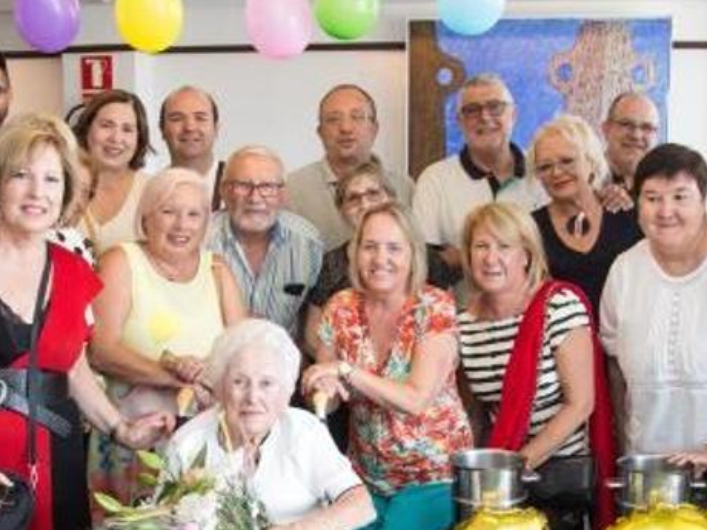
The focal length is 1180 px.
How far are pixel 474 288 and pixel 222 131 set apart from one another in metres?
5.29

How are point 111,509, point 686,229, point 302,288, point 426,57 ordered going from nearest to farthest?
point 111,509, point 686,229, point 302,288, point 426,57

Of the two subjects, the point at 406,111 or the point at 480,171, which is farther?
the point at 406,111

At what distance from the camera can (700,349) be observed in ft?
8.81

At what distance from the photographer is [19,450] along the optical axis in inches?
98.3

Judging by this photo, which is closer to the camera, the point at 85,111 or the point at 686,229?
the point at 686,229

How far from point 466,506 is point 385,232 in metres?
0.67

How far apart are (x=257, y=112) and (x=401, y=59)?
1.05m

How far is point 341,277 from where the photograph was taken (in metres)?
3.13

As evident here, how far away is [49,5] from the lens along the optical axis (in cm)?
384

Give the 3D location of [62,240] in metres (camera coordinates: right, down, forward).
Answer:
(-0.72, -0.06, 2.93)

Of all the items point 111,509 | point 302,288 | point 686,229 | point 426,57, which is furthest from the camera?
point 426,57

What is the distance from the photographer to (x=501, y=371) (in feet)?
9.34

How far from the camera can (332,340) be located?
9.25 ft

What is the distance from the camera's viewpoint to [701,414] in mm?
2710

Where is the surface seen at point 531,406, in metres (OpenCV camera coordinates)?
(0.42, 0.34, 2.80)

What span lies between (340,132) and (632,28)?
420 cm

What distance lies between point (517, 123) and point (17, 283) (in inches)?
210

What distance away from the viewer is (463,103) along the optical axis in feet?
12.4

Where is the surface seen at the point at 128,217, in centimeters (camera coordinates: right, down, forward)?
(-65, -14, 343)

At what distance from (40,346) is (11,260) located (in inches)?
7.6

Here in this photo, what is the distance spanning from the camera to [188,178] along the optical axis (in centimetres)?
288

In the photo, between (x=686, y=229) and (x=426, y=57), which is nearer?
(x=686, y=229)
